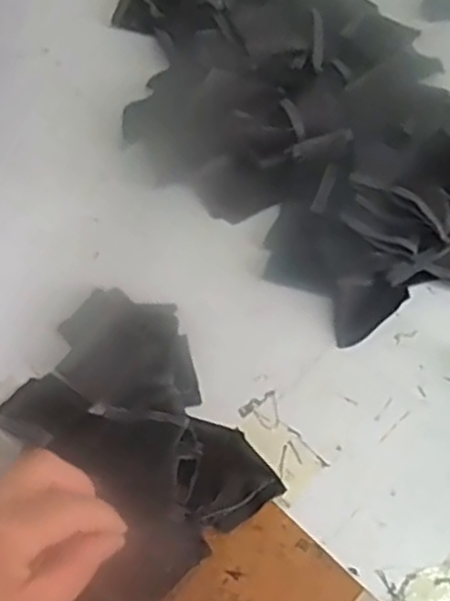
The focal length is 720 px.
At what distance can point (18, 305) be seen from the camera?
47.9cm

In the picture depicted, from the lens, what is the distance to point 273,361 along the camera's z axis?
0.464m

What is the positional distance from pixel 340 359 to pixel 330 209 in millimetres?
95

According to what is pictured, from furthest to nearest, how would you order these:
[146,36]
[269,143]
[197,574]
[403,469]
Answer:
1. [146,36]
2. [269,143]
3. [403,469]
4. [197,574]

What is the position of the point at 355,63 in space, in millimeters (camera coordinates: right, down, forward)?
(93, -169, 554)

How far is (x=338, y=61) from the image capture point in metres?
0.552

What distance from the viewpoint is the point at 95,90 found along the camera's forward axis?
1.860 ft

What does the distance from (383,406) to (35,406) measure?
0.714 feet

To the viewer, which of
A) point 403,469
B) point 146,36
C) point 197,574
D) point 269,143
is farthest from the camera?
point 146,36

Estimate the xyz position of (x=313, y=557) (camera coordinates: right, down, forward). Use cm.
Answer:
(5.0, 14.6, 39.4)

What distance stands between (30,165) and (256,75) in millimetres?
173

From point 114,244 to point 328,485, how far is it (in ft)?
0.720

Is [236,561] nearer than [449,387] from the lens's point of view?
Yes

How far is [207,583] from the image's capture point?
383 mm

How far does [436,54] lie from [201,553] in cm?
41.0

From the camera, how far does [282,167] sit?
1.697 ft

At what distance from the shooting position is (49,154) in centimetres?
53.8

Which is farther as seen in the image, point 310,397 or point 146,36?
point 146,36

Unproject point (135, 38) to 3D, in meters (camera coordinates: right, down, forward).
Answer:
(-0.070, -0.199, 0.583)

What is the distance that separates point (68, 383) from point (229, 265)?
137 millimetres

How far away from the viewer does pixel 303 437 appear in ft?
1.442

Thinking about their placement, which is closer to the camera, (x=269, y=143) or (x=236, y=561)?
(x=236, y=561)

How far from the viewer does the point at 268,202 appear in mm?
518
